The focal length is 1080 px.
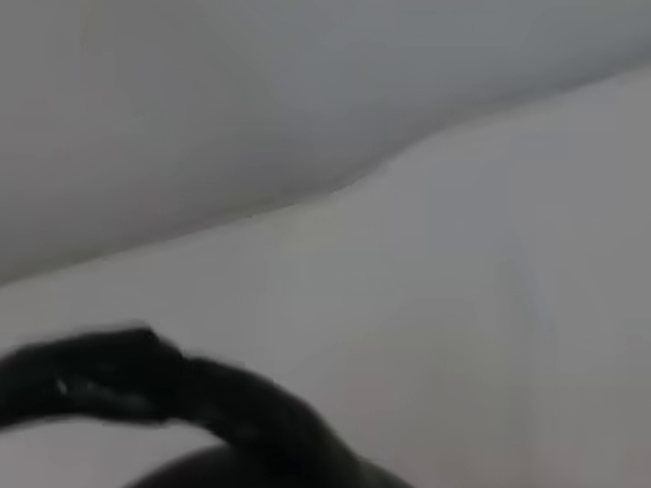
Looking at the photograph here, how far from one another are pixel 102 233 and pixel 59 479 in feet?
0.62

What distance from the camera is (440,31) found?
0.50m

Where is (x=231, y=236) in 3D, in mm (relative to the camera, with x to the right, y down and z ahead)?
(-46, -4, 530)

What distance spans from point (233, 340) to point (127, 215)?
0.478 ft

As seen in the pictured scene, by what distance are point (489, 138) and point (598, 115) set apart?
0.05 metres

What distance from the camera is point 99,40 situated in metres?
0.51

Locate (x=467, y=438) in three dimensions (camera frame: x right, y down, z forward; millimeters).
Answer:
(49, 68, 376)

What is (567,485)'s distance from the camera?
1.133 feet

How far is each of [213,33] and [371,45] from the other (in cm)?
7.3

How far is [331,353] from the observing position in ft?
1.44

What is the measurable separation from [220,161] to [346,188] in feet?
0.23

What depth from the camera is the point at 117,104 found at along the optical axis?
21.08 inches

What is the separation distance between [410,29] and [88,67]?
154mm

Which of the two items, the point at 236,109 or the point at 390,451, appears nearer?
the point at 390,451

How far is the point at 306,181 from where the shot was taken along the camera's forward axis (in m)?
0.56

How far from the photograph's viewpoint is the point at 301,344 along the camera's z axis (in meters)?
0.45

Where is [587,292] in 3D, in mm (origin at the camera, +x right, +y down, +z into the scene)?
(98, 18, 408)

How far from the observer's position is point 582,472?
0.35 m

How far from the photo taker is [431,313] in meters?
0.43

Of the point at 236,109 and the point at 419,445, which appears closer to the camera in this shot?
the point at 419,445

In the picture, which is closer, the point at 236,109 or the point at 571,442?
the point at 571,442
